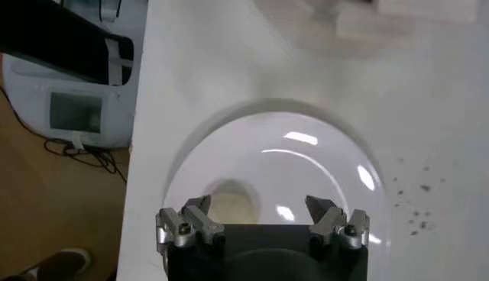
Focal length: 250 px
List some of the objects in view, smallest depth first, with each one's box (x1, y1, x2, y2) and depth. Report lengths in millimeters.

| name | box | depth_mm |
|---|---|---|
| beige round object | [208, 180, 258, 224] | 345 |
| white plate | [164, 112, 390, 281] | 354 |

